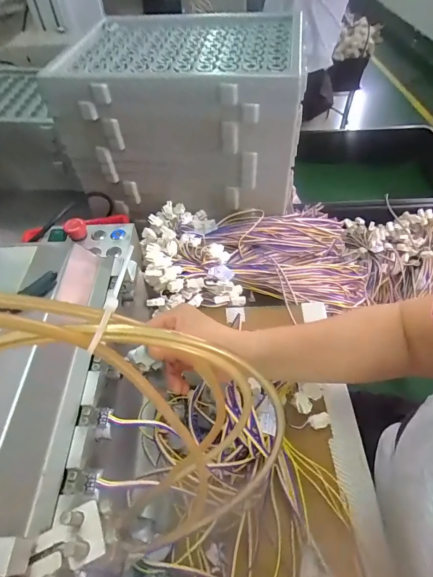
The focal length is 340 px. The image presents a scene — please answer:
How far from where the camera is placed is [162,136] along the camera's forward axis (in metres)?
0.554

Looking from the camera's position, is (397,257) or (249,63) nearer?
(249,63)

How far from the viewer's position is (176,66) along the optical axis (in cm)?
53.1

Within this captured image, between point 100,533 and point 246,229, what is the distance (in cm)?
51.9

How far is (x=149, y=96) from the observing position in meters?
0.500

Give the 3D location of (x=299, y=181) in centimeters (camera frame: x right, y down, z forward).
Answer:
(33.3, -43.1, 135.6)

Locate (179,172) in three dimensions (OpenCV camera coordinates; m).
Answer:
(-0.067, -0.211, 0.612)

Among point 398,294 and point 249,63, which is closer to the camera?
point 249,63

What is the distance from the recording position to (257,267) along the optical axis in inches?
21.70

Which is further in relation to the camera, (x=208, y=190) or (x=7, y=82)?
(x=7, y=82)

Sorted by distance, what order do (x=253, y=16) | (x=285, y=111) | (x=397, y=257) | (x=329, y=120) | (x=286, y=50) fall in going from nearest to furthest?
(x=285, y=111)
(x=286, y=50)
(x=253, y=16)
(x=397, y=257)
(x=329, y=120)

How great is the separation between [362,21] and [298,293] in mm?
1689

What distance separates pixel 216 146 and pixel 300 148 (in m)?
0.768

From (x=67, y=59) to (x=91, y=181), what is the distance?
0.197 m

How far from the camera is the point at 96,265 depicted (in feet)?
1.174

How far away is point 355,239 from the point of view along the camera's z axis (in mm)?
876

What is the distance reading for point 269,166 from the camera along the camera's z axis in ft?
1.933

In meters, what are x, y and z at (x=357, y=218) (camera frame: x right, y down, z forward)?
(0.383, -0.191, 0.918)

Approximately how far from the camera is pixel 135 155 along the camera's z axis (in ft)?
1.942

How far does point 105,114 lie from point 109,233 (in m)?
0.198

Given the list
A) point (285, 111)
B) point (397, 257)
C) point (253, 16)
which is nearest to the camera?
point (285, 111)

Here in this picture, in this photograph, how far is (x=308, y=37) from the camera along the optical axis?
1.079 meters

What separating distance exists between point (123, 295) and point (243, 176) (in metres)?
0.354
